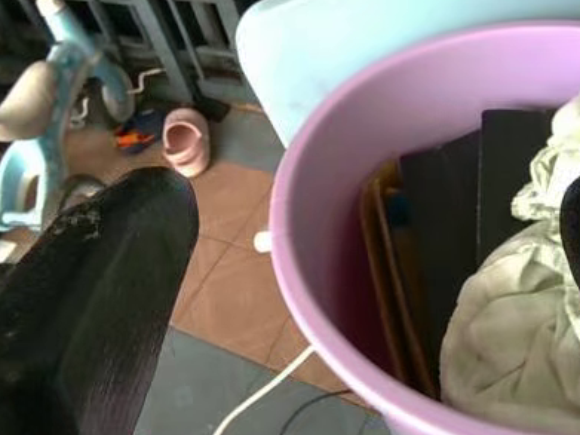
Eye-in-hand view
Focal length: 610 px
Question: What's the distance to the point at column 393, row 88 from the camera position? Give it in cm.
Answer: around 45.9 cm

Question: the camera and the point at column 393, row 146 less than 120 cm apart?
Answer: yep

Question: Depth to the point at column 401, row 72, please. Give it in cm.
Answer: around 45.5 cm

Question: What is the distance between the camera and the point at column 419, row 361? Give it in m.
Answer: around 0.369 m

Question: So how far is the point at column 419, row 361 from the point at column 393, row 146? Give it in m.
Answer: around 0.185 m

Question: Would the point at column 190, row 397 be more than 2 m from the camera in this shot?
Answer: nope

